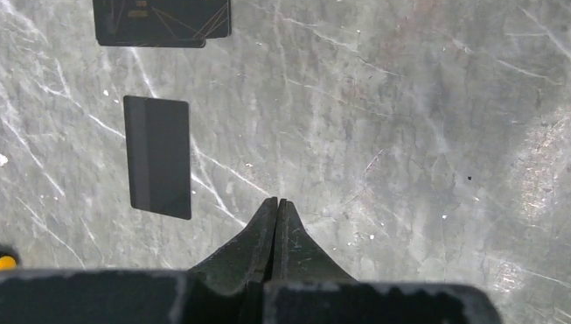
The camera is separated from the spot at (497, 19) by 181 millimeters.
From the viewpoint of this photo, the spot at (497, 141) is 195 millimeters away.
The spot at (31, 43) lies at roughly 286 millimeters from the camera.
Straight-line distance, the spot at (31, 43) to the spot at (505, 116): 325 millimeters.
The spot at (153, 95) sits 260 millimeters from the camera.
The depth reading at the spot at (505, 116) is 190 millimeters.
